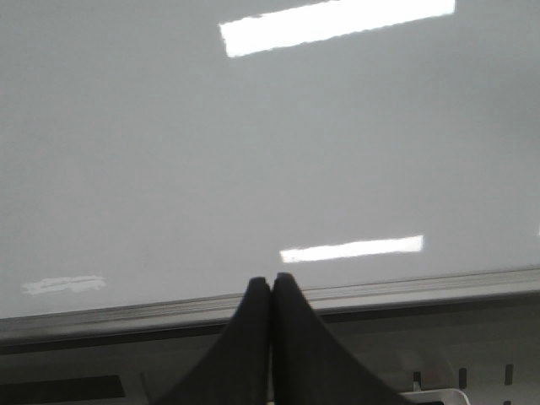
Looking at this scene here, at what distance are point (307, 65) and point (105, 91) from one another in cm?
18.0

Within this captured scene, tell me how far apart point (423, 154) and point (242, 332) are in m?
0.274

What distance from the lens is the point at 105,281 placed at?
33.9cm

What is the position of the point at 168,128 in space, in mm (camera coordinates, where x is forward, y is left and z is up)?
(356, 90, 56)

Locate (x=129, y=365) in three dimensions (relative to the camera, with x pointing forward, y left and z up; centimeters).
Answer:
(37.1, 12.8, -15.4)

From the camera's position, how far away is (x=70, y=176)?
36.1 cm

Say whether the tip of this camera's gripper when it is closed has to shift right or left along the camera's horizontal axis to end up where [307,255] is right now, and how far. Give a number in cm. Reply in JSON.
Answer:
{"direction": "right", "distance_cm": 2.6}

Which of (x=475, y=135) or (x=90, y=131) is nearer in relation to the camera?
(x=475, y=135)

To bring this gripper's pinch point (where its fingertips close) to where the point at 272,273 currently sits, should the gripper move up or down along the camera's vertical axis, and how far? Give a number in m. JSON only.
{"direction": "down", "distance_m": 0.031}

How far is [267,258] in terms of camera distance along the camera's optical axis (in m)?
0.325

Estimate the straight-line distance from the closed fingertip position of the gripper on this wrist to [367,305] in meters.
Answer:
0.205

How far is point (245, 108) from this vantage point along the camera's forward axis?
0.350 m

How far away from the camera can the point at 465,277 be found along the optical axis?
30.3cm

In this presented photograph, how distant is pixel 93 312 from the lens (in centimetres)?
33.5

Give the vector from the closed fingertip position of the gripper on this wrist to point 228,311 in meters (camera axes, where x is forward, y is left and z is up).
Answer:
(0.199, 0.035, -0.059)

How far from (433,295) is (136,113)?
283mm

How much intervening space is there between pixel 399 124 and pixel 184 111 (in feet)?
0.589

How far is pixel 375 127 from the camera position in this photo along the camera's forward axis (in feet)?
1.086

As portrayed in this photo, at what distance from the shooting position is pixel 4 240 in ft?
1.175

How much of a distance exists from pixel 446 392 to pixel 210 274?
0.243 metres

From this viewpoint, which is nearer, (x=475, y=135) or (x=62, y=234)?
(x=475, y=135)

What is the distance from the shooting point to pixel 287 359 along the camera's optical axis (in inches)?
2.97

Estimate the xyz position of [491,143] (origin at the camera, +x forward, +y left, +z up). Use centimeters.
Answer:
(31.5, -16.5, 3.8)

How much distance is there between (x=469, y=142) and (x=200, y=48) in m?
0.237

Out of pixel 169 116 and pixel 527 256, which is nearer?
pixel 527 256
